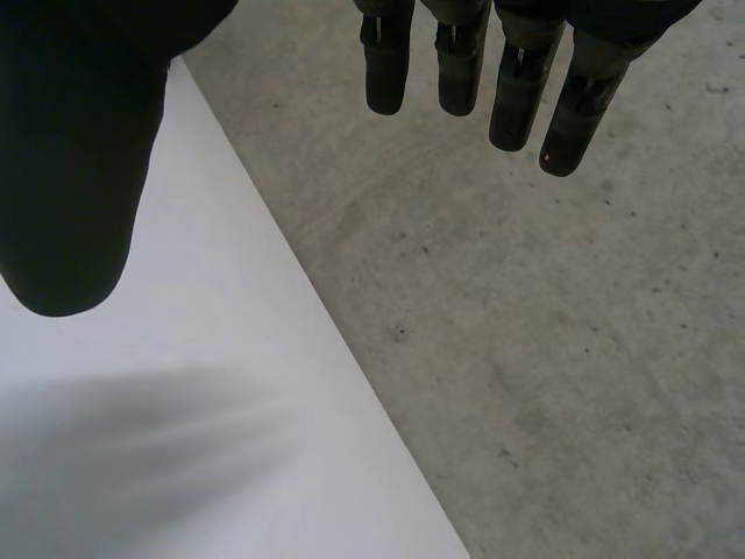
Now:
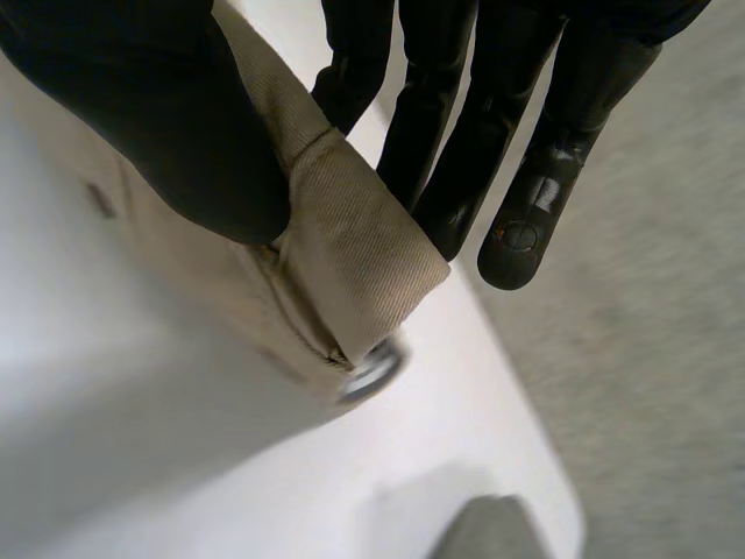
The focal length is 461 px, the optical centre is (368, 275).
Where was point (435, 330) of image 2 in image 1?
[351, 455]
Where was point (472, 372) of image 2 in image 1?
[397, 505]
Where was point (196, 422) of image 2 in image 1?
out of view
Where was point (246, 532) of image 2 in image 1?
out of view
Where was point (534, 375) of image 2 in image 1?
[462, 500]
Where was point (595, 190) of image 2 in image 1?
[500, 288]
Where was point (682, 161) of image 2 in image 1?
[576, 257]
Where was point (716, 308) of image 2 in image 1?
[633, 401]
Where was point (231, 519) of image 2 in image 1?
out of view
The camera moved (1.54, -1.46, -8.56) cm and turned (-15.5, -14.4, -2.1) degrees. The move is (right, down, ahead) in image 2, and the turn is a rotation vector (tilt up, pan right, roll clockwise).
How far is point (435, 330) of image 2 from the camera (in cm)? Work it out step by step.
Same point in image 1: (351, 455)
Lens distortion: small
With the camera's turn undone = (351, 455) rotated by (15.5, 14.4, 2.1) degrees = (462, 325)
Shift in x = 462 - 435 = 27 px
Pixels from centre = 462 - 368 = 94 px
Depth = (focal length · move right - pixels from centre · move ahead) / shift = (461 · 1.54 - 94 · (-8.56)) / 27 = (709.94 - (-804.64)) / 27 = 1514.58 / 27 = 56.1 cm
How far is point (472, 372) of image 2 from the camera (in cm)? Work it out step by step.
Same point in image 1: (397, 505)
Lens distortion: small
With the camera's turn undone = (397, 505) rotated by (15.5, 14.4, 2.1) degrees = (504, 374)
Shift in x = 504 - 472 = 32 px
Pixels from centre = 504 - 368 = 136 px
Depth = (focal length · move right - pixels from centre · move ahead) / shift = (461 · 1.54 - 136 · (-8.56)) / 32 = (709.94 - (-1164.16)) / 32 = 1874.1 / 32 = 58.6 cm
